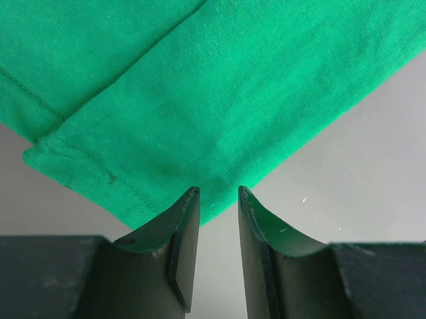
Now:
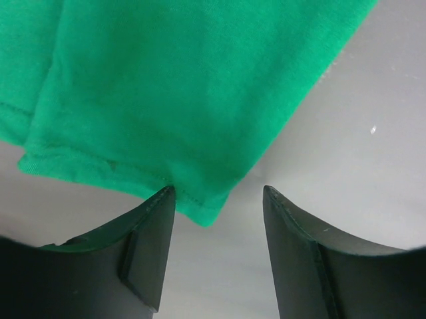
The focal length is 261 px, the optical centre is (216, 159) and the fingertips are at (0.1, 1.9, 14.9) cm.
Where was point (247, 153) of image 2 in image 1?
[229, 197]
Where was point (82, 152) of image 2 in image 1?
[93, 160]
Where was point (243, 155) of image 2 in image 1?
[224, 197]
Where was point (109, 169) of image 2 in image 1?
[106, 183]
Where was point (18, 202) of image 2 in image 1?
out of view
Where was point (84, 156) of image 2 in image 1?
[92, 164]
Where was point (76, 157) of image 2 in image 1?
[84, 163]
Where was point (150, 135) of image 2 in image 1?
[157, 163]
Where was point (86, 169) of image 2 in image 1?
[86, 177]
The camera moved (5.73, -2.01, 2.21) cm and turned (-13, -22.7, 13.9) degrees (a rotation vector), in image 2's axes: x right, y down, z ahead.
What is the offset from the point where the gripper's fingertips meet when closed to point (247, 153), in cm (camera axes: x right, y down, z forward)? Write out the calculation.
Match in image 1: (229, 197)
Lens distortion: small
Corrected for the turn = (229, 197) rotated by (13, 22.7, -13.9) degrees = (342, 120)
Shift in x = 342 - 247 = 95 px
Pixels from centre = 342 - 216 = 126 px
Depth = (focal length * move right - pixels from centre * move ahead) / shift = (261 * 5.73 - 126 * 2.21) / 95 = (1495.53 - 278.46) / 95 = 1217.07 / 95 = 12.8 cm
Right of the camera = (x - centre x) * depth / focal length = (247 - 216) * 12.8 / 261 = 1.5 cm
Down from the camera = (y - centre y) * depth / focal length = (153 - 159) * 12.8 / 261 = -0.3 cm
From the fingertips = (right, down, depth) - fingertips = (1.5, -0.3, 12.8) - (0.1, 1.9, 14.9) = (1.4, -2.2, -2.1) cm
Would closing now pinch that exact spot? no
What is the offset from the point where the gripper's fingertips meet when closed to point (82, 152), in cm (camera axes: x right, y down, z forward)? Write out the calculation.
Match in image 1: (93, 160)
Lens distortion: small
Corrected for the turn = (93, 160) rotated by (13, 22.7, -13.9) degrees = (200, 118)
Shift in x = 200 - 82 = 118 px
Pixels from centre = 200 - 216 = -16 px
Depth = (focal length * move right - pixels from centre * move ahead) / shift = (261 * 5.73 - (-16) * 2.21) / 118 = (1495.53 - (-35.36)) / 118 = 1530.89 / 118 = 13.0 cm
Right of the camera = (x - centre x) * depth / focal length = (82 - 216) * 13.0 / 261 = -6.7 cm
Down from the camera = (y - centre y) * depth / focal length = (152 - 159) * 13.0 / 261 = -0.3 cm
From the fingertips = (right, down, depth) - fingertips = (-6.7, -0.3, 13.0) - (0.1, 1.9, 14.9) = (-6.8, -2.2, -1.9) cm
Would closing now pinch that exact spot? no
